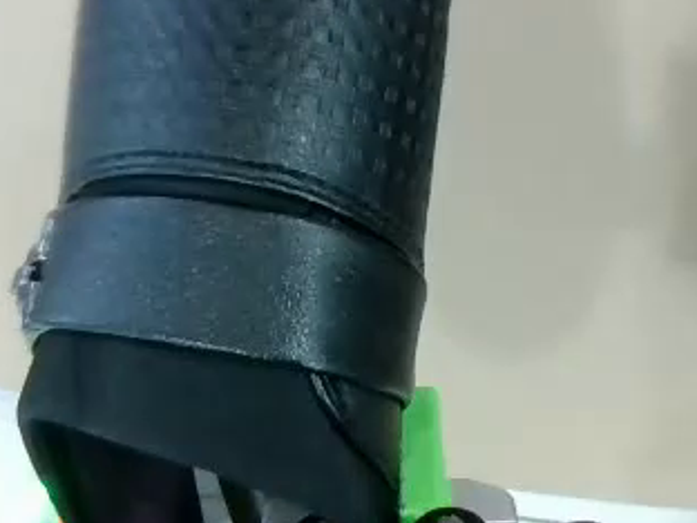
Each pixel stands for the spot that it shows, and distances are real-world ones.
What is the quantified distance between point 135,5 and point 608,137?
10.07 inches

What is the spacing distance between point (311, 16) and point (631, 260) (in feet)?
0.870

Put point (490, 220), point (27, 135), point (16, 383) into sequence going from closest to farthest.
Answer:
point (490, 220)
point (27, 135)
point (16, 383)

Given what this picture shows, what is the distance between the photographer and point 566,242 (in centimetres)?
35.4

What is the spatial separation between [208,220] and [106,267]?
1.7 centimetres

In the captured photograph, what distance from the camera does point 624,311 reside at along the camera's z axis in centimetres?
35.6

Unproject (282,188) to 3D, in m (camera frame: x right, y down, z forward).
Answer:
(-0.009, -0.010, 0.115)

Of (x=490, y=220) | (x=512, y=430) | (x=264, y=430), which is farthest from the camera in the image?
(x=512, y=430)

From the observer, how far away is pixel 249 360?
11.0cm

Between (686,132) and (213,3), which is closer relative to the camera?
(213,3)

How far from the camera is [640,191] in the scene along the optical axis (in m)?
0.335

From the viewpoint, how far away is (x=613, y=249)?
1.140 feet

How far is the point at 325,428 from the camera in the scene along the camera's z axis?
110mm

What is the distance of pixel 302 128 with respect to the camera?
0.384 ft

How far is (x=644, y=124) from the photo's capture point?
325mm

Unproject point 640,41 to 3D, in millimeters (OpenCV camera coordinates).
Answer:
(121, -91, 314)

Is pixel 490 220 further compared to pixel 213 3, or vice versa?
pixel 490 220

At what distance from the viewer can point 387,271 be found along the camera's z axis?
0.401 ft

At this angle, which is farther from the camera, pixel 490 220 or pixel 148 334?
pixel 490 220

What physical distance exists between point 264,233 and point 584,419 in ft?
1.003

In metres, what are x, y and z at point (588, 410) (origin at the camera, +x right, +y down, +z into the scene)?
(0.115, 0.073, 0.377)

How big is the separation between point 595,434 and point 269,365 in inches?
12.14

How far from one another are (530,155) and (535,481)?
170 millimetres
